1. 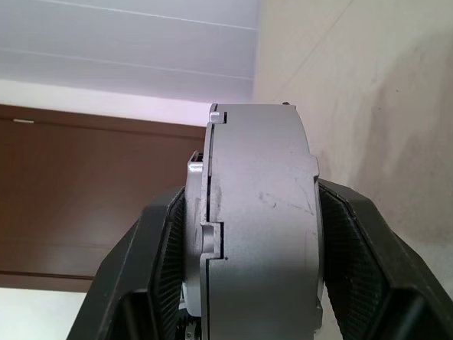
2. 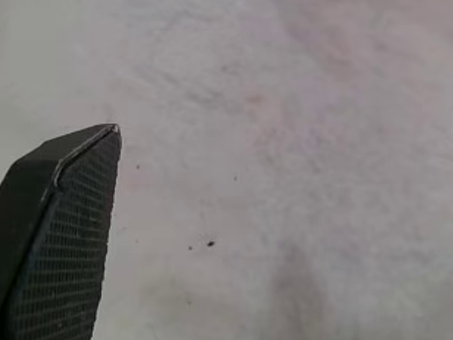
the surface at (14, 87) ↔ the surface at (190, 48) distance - 83 mm
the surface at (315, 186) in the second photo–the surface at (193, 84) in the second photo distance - 74 mm
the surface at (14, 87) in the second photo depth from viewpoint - 255 mm
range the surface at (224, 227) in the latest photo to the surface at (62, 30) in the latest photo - 130 mm
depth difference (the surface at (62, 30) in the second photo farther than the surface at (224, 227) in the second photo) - 52 mm
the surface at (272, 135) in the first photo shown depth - 94 mm
